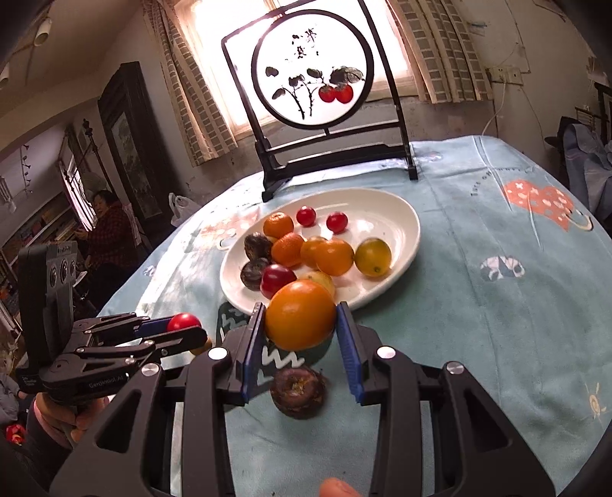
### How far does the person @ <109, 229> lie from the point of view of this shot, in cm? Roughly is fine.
141 centimeters

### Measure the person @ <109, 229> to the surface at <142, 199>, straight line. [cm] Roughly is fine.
38 centimeters

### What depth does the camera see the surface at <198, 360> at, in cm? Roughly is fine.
7 centimeters

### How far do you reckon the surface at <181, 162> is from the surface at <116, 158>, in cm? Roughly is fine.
68 centimeters

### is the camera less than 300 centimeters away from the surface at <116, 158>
Yes

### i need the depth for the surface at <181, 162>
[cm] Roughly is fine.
147 centimeters

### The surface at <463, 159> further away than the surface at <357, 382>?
Yes

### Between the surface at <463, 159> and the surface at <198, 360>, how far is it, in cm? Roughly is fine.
56 centimeters

